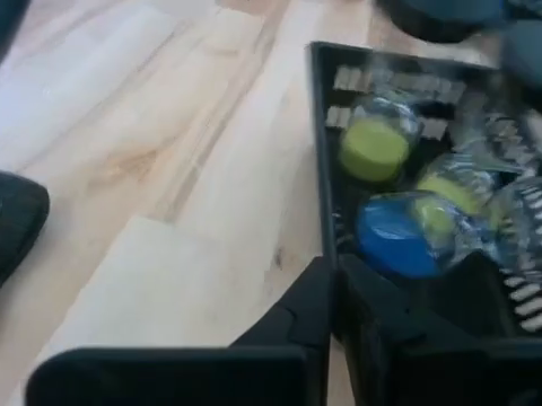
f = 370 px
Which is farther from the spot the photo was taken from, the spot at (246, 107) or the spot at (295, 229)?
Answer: the spot at (246, 107)
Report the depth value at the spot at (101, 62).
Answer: around 247 millimetres
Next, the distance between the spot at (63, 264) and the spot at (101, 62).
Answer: around 147 millimetres
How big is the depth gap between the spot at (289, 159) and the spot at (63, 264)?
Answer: around 51 millimetres
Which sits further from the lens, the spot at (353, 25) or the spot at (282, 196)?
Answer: the spot at (353, 25)
